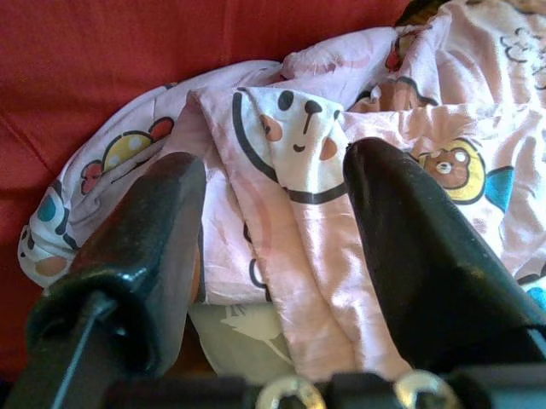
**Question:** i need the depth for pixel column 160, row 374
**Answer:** 7.1 cm.

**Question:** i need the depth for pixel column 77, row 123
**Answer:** 37.4 cm.

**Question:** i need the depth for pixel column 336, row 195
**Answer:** 32.3 cm.

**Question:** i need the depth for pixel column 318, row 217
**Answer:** 32.1 cm.

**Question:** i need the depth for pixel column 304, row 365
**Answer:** 30.4 cm.

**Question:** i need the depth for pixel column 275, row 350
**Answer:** 32.1 cm.

